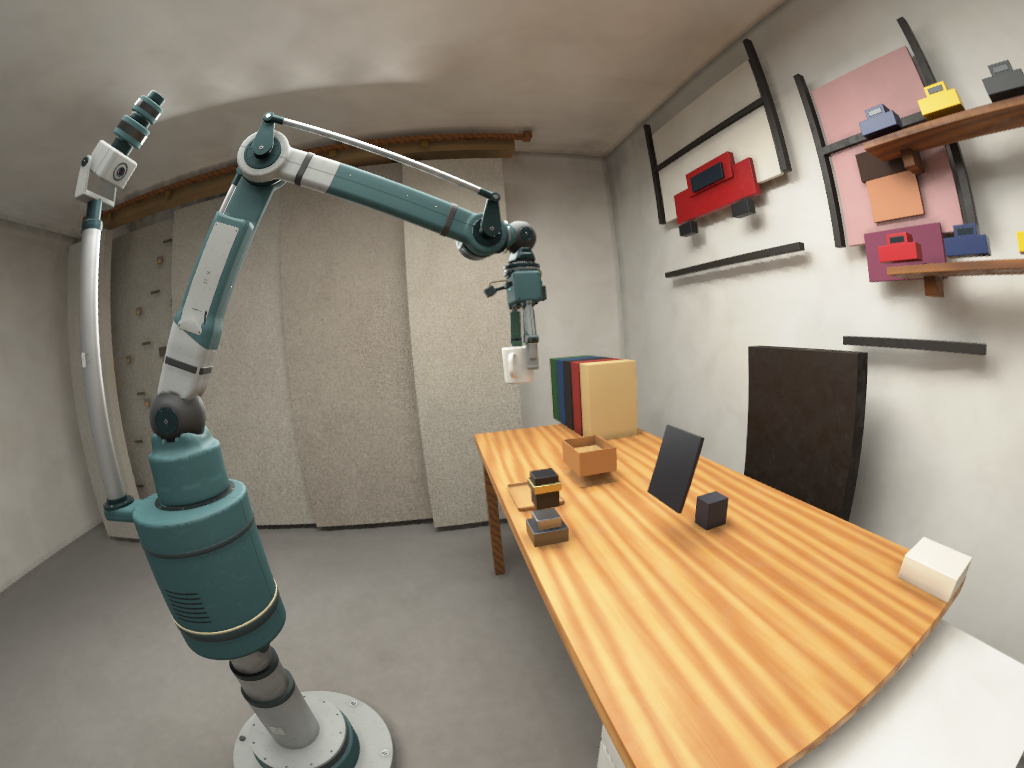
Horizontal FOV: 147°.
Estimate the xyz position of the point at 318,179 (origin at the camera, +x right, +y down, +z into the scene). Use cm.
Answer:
(-41.0, -43.3, 69.9)

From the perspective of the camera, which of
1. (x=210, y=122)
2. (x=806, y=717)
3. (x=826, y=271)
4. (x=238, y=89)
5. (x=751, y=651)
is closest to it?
(x=806, y=717)

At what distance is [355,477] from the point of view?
2.42 m

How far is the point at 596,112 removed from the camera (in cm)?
204.8

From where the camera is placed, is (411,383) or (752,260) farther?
(411,383)

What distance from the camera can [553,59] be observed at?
150.1 cm

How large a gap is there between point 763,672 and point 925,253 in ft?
3.88

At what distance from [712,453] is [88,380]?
2531mm

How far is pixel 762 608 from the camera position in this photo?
1.632ft

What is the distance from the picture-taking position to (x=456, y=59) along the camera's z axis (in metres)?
1.46

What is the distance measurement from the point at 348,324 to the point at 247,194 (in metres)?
1.69

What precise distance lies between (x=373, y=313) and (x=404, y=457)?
932 millimetres

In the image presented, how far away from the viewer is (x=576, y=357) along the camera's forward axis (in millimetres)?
2007

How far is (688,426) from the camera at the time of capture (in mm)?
2202

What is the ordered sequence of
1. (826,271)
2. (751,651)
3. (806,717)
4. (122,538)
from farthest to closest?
(122,538) > (826,271) > (751,651) > (806,717)

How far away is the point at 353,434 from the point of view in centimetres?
238.8

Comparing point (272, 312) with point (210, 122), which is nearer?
point (210, 122)

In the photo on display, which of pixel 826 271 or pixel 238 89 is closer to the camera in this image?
pixel 826 271

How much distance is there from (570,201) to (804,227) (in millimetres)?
1861

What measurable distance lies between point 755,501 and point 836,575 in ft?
1.23

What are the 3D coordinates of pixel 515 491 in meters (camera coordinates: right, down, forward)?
(0.010, 0.318, 1.151)

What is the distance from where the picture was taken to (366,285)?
230.5cm

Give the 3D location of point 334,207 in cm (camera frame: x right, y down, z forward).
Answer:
(-113.3, -112.7, 220.1)
